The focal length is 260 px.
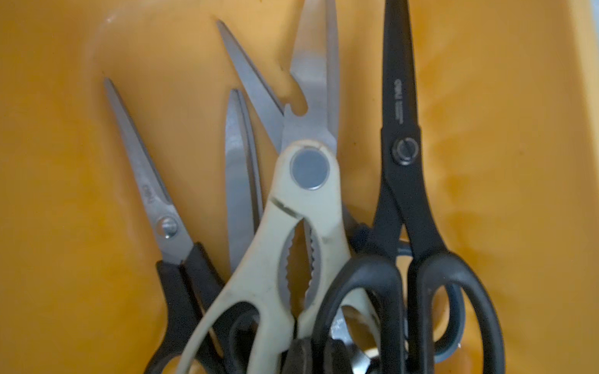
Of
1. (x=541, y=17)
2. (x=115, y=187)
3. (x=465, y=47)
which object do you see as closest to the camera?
(x=541, y=17)

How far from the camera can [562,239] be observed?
2.77 inches

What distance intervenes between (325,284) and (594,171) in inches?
3.06

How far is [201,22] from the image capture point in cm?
12.3

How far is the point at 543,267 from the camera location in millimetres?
78

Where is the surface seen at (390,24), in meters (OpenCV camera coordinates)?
(0.031, -0.051, 0.090)

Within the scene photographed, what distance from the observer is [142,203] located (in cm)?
11.4

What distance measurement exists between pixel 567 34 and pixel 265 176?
0.345ft

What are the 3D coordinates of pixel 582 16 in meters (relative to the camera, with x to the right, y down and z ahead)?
(0.067, -0.037, 0.060)

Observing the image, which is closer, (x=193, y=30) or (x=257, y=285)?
(x=257, y=285)

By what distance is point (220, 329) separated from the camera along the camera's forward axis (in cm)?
9.7

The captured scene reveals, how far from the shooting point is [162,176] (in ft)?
0.390

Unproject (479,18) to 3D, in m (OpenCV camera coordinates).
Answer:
(0.058, -0.050, 0.083)

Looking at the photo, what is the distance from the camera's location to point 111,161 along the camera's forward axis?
4.49 inches

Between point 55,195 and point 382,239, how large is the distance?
11.5 centimetres

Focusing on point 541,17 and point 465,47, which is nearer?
point 541,17

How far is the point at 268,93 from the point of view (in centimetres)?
11.9

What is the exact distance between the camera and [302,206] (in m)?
0.089

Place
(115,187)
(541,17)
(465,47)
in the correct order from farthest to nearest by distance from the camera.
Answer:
1. (115,187)
2. (465,47)
3. (541,17)

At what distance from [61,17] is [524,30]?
0.507 ft

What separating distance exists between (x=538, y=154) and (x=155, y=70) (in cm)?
14.6

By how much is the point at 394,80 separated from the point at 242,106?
6.6cm

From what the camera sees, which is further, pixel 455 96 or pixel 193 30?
pixel 193 30
